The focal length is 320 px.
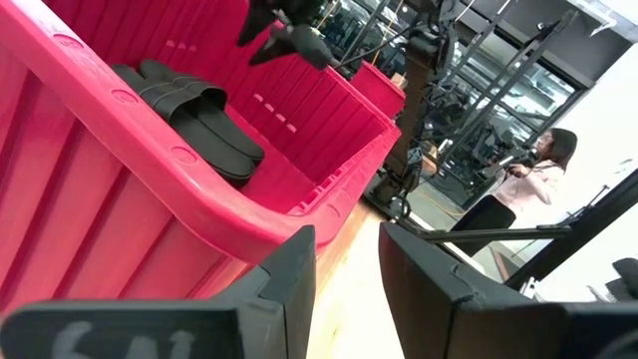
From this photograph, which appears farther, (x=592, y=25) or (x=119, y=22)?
(x=592, y=25)

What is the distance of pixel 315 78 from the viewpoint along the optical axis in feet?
2.079

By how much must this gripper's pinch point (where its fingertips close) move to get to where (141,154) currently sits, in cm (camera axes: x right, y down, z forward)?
(-7.4, -2.9, 0.3)

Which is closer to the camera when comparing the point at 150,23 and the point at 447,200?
the point at 150,23

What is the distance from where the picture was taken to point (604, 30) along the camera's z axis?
10.801 feet

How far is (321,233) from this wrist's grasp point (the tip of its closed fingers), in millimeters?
34

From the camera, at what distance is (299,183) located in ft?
2.151

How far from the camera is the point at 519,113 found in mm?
3727

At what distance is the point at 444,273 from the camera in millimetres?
68

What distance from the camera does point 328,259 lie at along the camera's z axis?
0.515 metres

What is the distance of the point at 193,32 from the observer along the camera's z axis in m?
0.613

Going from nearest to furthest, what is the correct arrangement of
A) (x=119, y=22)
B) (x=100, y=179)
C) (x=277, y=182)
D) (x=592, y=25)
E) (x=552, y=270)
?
1. (x=100, y=179)
2. (x=119, y=22)
3. (x=277, y=182)
4. (x=552, y=270)
5. (x=592, y=25)

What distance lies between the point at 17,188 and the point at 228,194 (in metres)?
0.130

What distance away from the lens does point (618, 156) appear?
332.7 centimetres

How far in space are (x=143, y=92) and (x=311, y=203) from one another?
0.378m

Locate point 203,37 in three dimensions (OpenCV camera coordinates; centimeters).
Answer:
(-23.4, -28.9, 64.0)

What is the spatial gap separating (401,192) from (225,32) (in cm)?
53.3

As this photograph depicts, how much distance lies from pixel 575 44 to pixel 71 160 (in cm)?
454.5

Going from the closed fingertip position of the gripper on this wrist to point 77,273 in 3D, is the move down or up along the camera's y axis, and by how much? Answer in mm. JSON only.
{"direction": "down", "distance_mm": 30}

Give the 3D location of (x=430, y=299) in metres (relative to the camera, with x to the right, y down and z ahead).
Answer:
(0.023, 0.025, 0.068)

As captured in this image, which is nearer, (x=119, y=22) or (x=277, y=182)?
(x=119, y=22)

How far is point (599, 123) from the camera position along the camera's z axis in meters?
3.384

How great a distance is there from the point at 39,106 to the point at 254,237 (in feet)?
0.383

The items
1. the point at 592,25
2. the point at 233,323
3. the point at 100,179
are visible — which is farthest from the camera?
the point at 592,25

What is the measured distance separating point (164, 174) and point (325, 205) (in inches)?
3.06

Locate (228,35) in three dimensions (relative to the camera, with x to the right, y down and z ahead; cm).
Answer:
(-19.1, -30.3, 66.1)

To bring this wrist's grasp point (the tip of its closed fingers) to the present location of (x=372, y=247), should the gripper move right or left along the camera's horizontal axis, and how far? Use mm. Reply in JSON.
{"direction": "right", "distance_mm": 90}
